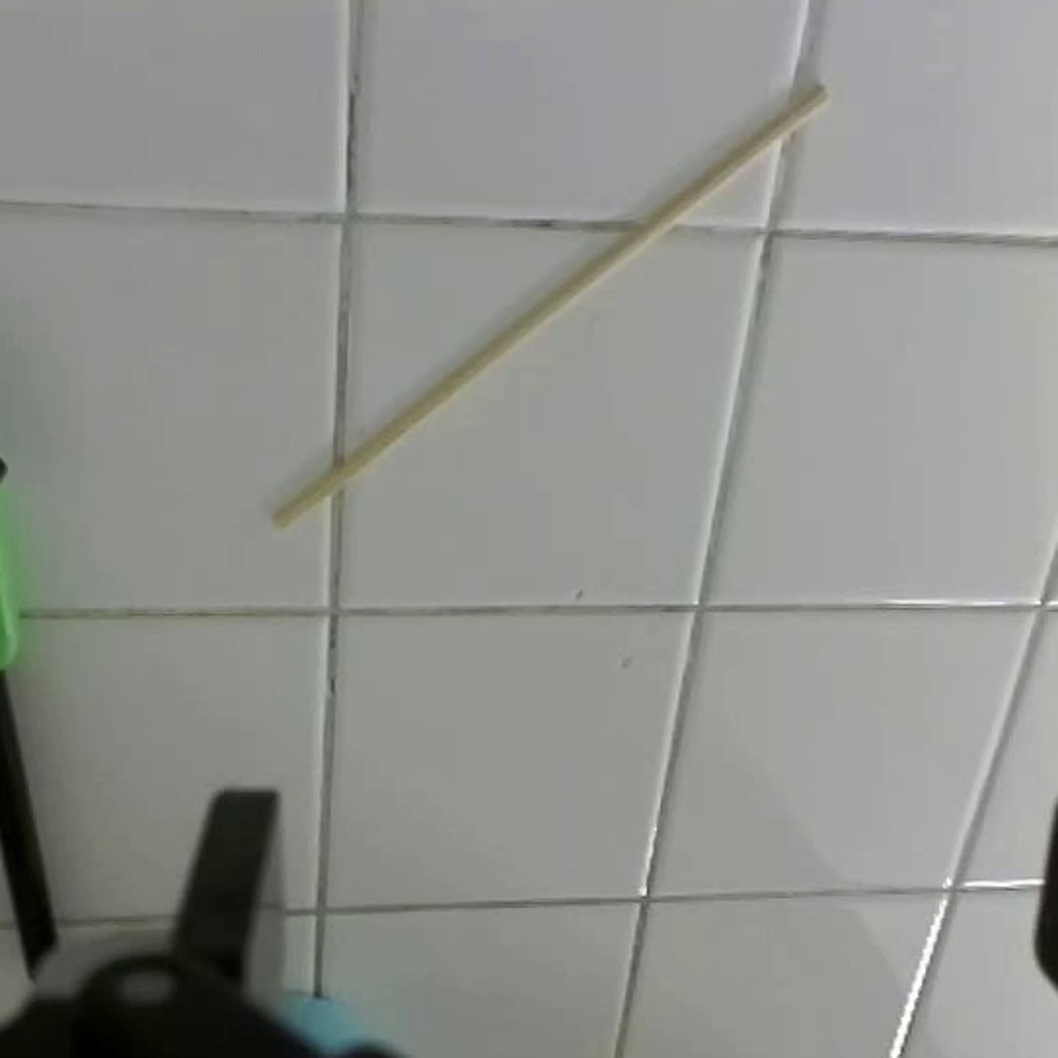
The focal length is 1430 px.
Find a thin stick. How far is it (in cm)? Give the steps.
Position in the image: (807, 102)
Endpoints: (274, 523), (823, 92)
Size in the image = sqrt((823 - 274)**2 + (523 - 92)**2) = 698 px
True size ~ 18.2 cm
Distance = focal length * true size / size in the image = 1430 * 18.2 / 698 = 37.3 cm
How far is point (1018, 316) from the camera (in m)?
0.401
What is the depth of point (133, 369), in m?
0.376
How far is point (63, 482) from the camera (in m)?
0.389
